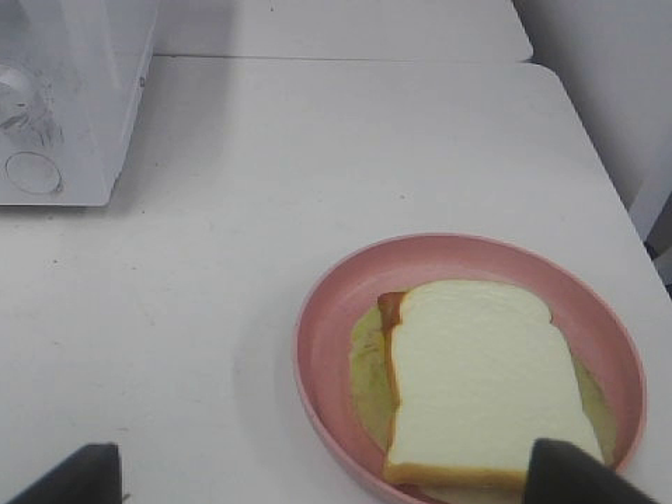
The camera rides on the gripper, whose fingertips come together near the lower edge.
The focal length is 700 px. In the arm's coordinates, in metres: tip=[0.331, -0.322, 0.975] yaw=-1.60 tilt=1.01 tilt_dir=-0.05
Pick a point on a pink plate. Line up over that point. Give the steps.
Pink plate: pixel (324, 339)
Where the gripper would land: below the picture
Offset right in the picture ≈ 0.018 m
Offset up in the picture ≈ 0.204 m
Picture right, in the arm's axes = (cos(yaw), sin(yaw)) = (cos(-1.60), sin(-1.60)) = (-0.029, -1.000)
Picture up, in the arm's axes = (-sin(yaw), cos(yaw)) = (1.000, -0.029)
Move = offset right * picture right + offset up * picture up = 0.018 * (-0.029, -1.000) + 0.204 * (1.000, -0.029) = (0.203, -0.024) m
Goal = tip + move = (0.331, -0.322) + (0.203, -0.024) = (0.534, -0.346) m
Length of the move = sqrt(0.203^2 + (-0.024)^2) = 0.204 m
Lined up to begin with (within 0.02 m)? 0.204 >= 0.02, so no
